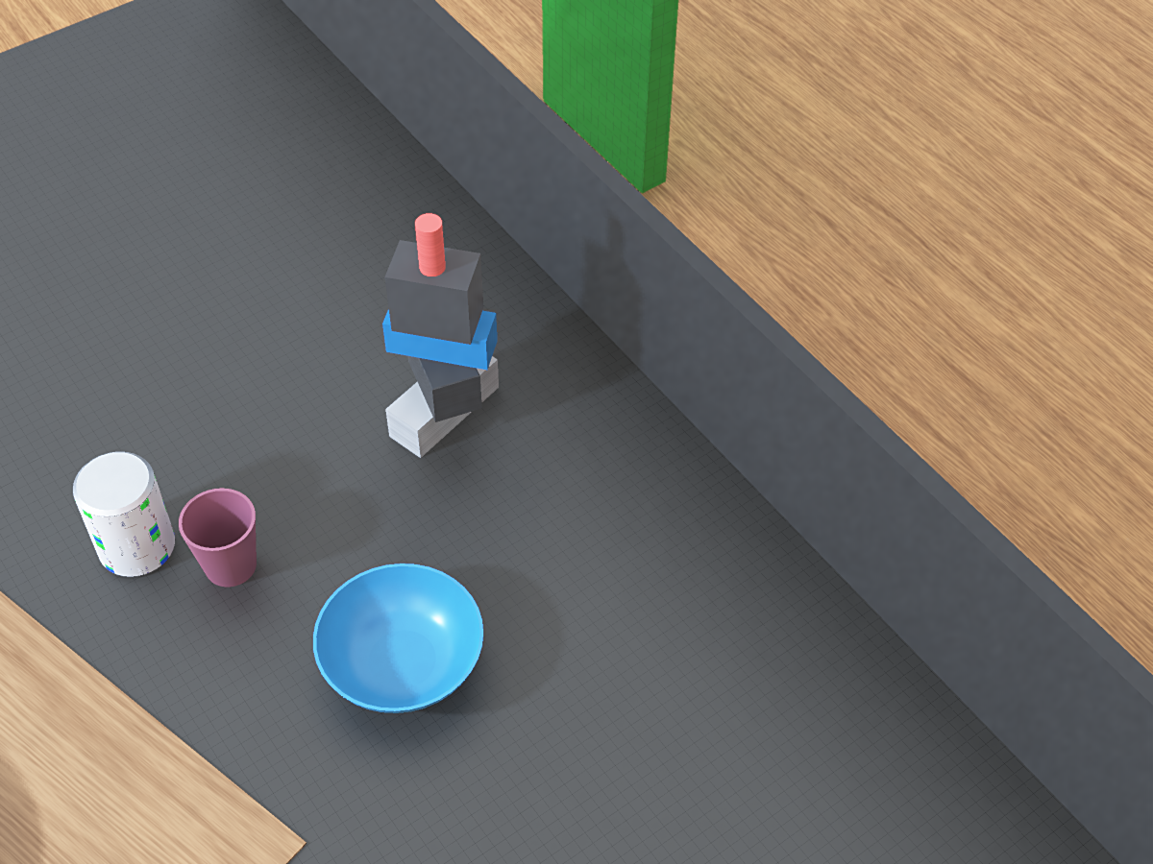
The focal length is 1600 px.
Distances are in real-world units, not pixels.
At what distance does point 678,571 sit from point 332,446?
38.0 centimetres

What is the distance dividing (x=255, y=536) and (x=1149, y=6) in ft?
8.851

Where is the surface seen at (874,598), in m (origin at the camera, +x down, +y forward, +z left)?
(0.158, 1.514, -0.282)

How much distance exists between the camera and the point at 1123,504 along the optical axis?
265.5 cm

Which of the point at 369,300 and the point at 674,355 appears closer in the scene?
the point at 674,355

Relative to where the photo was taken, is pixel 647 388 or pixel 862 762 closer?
pixel 862 762

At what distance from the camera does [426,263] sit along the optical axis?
1480mm

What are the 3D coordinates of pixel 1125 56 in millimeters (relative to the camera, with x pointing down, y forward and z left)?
(-791, 3365, -1155)

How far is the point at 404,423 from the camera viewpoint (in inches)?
63.26

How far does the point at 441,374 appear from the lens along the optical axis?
157.3cm

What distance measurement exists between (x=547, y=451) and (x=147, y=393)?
1.403ft

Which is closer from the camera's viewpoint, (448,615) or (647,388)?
(448,615)

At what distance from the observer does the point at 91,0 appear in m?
3.451

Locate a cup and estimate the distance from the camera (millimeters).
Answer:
(221, 528), 1544 millimeters

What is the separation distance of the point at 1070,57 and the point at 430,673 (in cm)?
244.0

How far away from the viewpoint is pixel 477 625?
57.62 inches

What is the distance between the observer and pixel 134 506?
57.56 inches

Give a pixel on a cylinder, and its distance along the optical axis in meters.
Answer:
[430,245], 1.460 meters

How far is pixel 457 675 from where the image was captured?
1.456 meters
